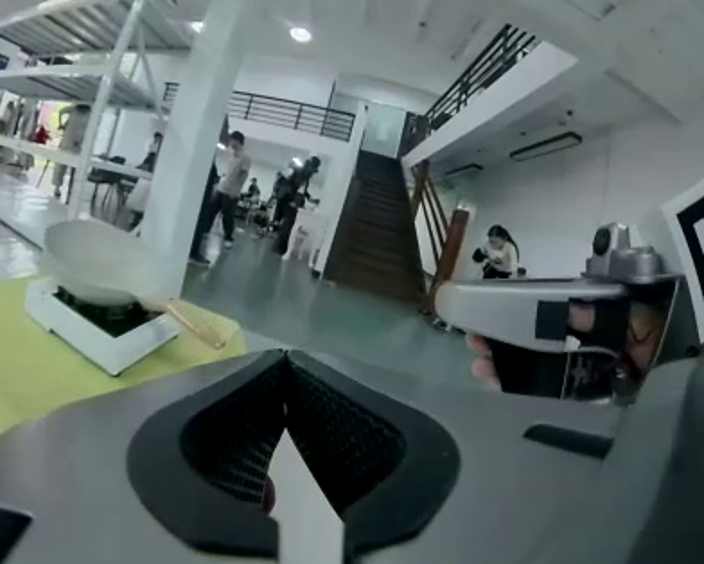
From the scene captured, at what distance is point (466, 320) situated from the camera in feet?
0.532

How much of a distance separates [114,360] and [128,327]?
0.289ft

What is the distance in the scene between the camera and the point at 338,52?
5.389 metres

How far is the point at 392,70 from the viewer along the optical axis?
573.2cm

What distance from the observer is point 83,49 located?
843 millimetres

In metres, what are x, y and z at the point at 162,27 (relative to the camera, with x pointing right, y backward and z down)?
(-0.947, -0.795, -1.334)

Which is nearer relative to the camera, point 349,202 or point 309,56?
point 349,202

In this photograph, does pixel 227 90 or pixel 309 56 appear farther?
pixel 309 56

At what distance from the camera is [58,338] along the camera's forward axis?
37.3cm

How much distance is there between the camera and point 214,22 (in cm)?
89.8

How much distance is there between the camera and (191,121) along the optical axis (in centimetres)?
103.8

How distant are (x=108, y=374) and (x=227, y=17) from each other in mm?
1693

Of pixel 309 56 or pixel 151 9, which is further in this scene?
pixel 309 56

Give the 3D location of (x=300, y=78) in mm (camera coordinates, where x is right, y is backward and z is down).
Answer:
(-1069, -5530, -5109)

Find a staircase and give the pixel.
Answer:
(374, 239)

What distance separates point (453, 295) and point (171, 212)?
142.5 centimetres

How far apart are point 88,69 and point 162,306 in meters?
1.147

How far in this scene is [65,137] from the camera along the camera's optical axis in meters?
2.024
